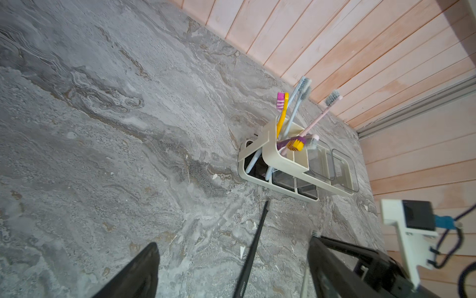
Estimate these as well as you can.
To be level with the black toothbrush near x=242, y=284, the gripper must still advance 8.7 centimetres.
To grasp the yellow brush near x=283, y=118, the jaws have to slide right.
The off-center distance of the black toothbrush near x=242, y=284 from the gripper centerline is 1.4 centimetres to the right.
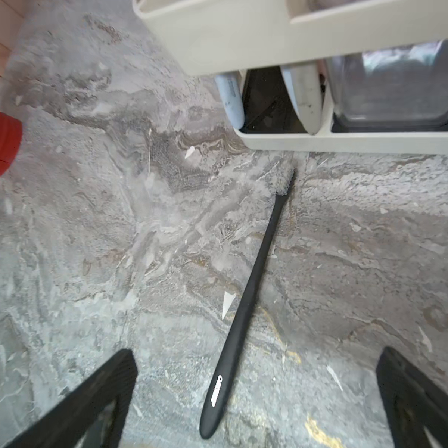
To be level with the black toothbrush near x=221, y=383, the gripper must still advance 4.6 centimetres.
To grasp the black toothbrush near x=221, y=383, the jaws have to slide left.
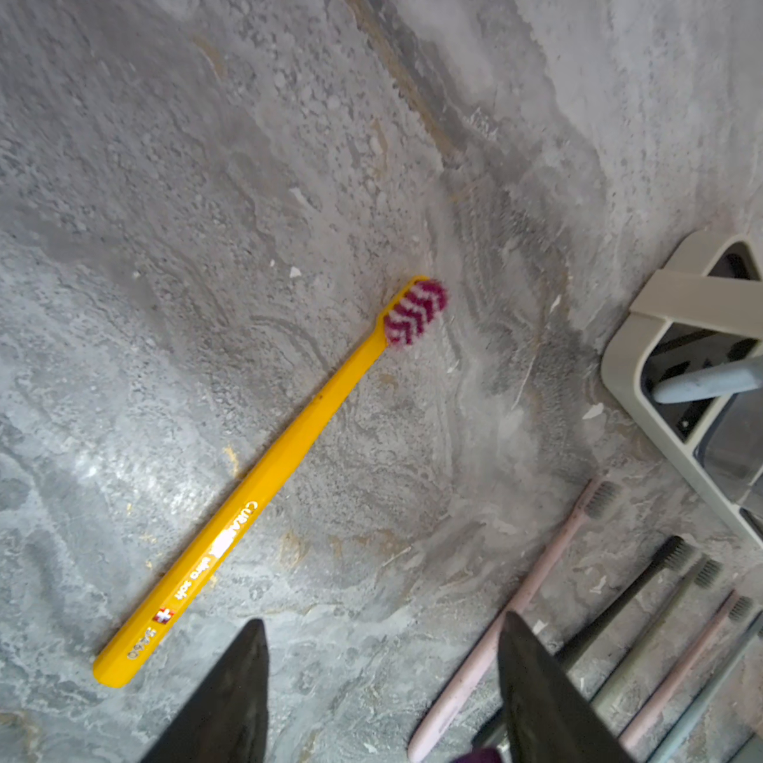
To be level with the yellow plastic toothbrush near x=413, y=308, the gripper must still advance 7.5 centimetres.
